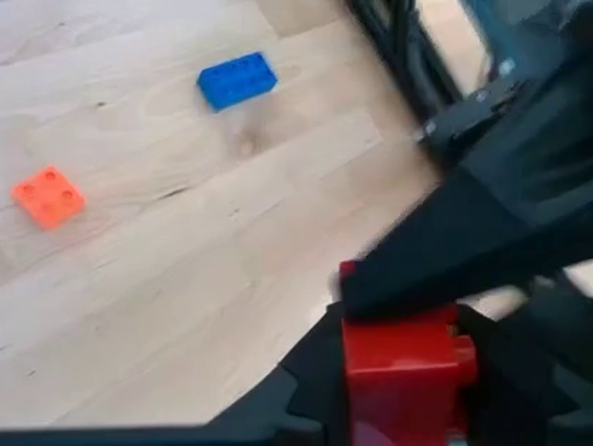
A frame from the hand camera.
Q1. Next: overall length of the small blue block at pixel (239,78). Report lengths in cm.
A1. 6.5cm

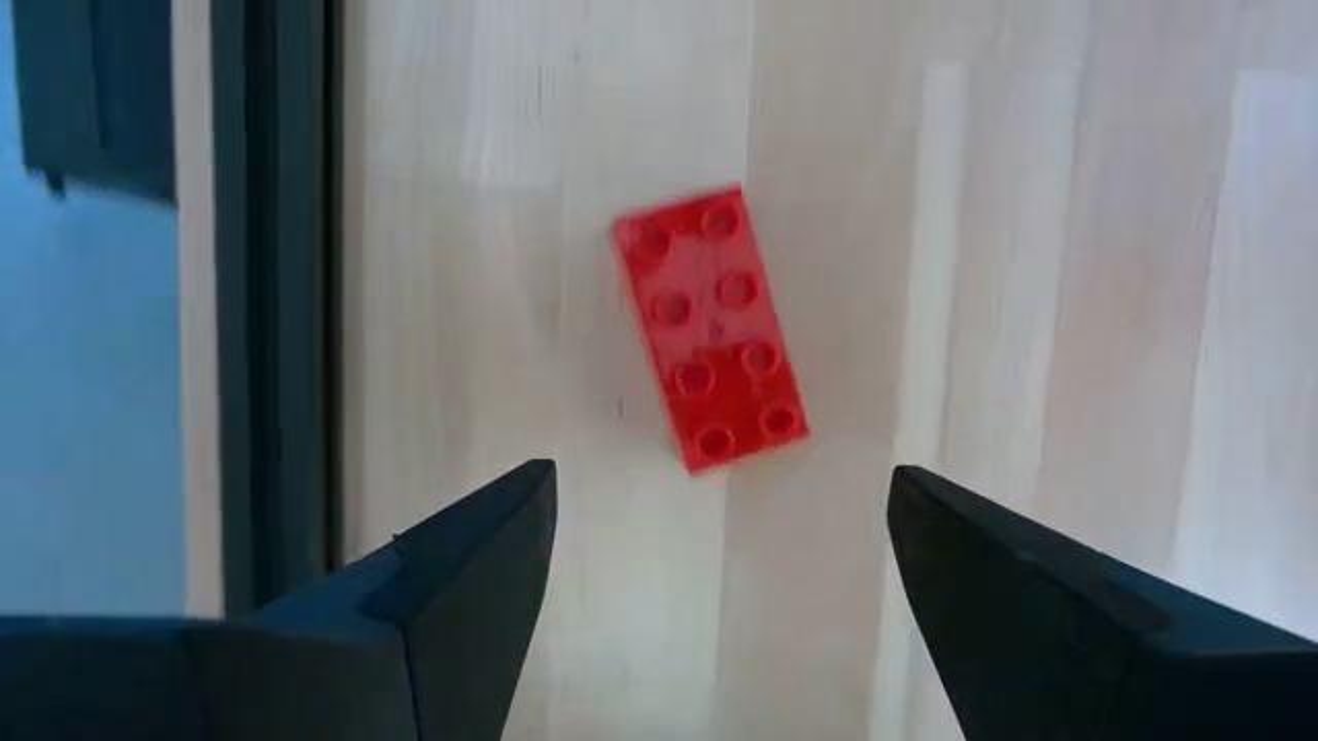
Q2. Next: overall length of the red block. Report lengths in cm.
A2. 6.3cm

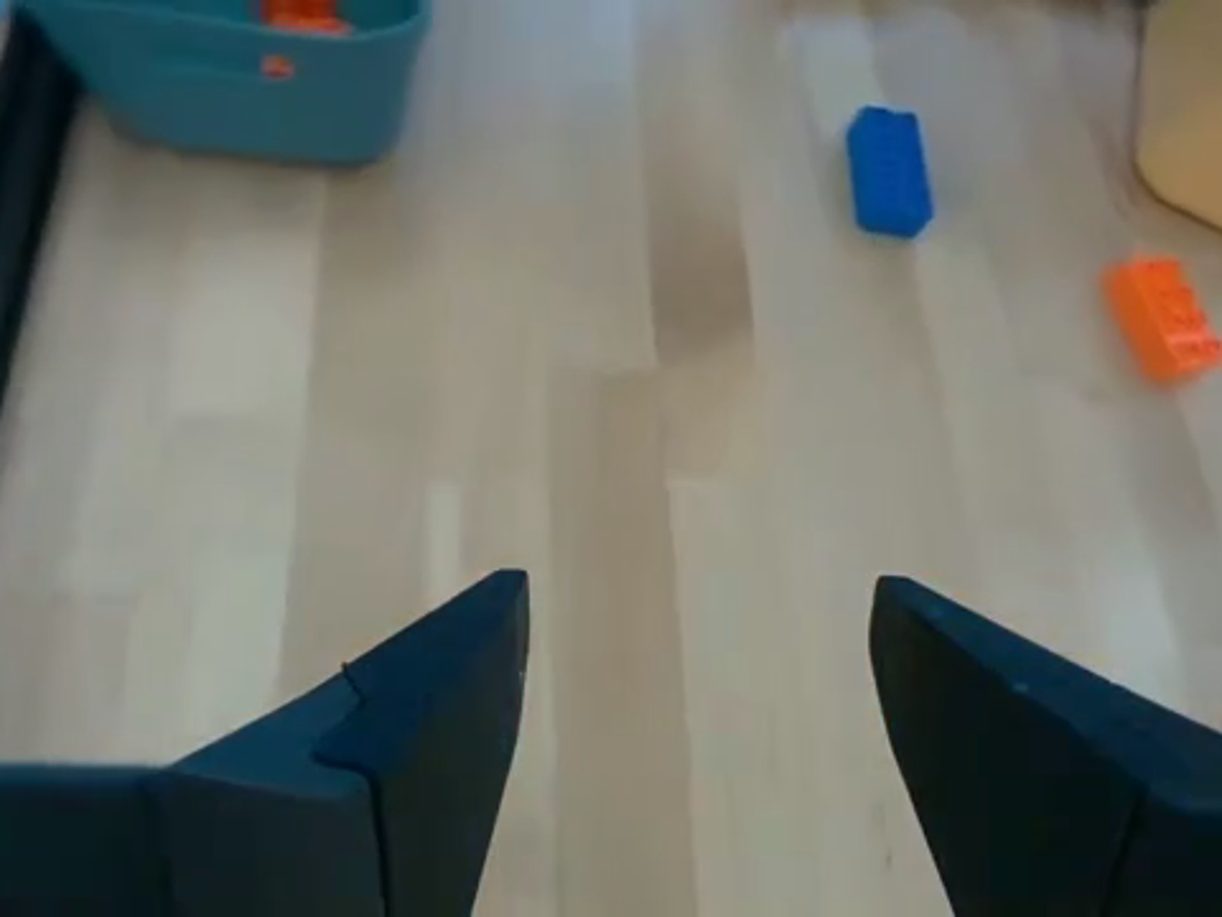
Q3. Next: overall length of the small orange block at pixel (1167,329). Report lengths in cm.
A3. 6.7cm

